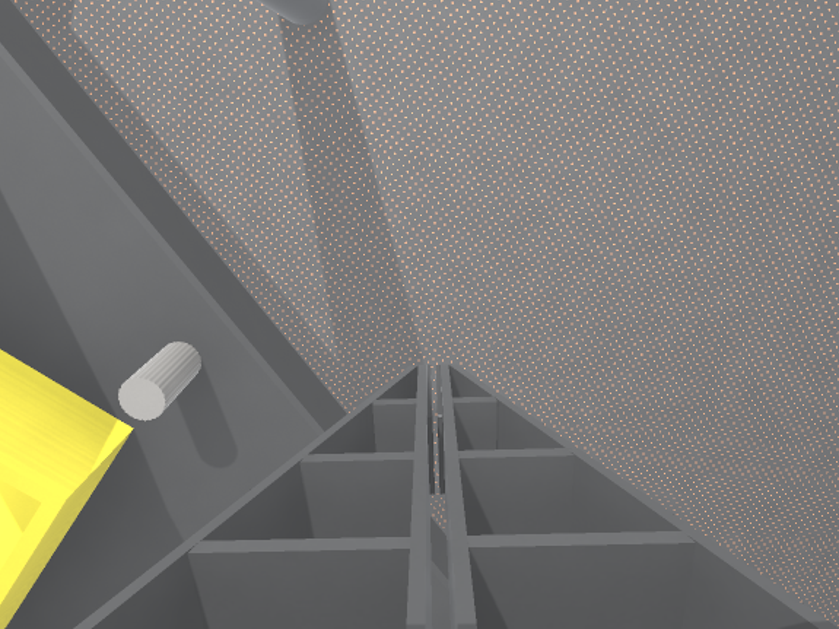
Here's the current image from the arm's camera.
The TCP must translate sideways to align with the cap located at column 159, row 381, by 88 millimeters left.
Ignoring sideways offset, the cap located at column 159, row 381 is ahead of the fingertips along the approach axis by 64 millimeters.
In camera coordinates, the spot at pixel column 59, row 466 has a depth of 192 millimeters.
In the pointing direction, the distance still to close between the jaws and the spot at pixel column 439, row 556 is 94 millimeters.
For the TCP to aim directly at the spot at pixel column 59, row 466, the required in-plane correction is 123 millimeters left and 62 millimeters down.
For the TCP to aim directly at the spot at pixel column 439, row 556, the required in-plane correction is 5 millimeters right and 136 millimeters down.
